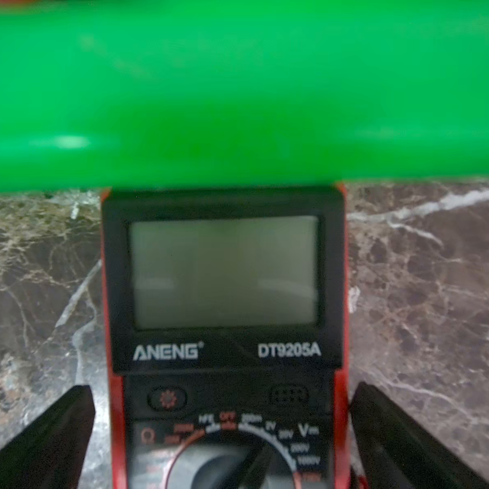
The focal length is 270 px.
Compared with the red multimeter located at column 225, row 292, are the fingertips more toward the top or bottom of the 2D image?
bottom

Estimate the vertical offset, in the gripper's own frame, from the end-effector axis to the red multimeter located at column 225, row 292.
0.032 metres up

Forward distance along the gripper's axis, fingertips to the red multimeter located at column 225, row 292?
0.015 metres

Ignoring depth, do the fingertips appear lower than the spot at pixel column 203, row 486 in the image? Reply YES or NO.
NO

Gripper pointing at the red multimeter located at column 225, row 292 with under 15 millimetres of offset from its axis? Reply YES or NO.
NO

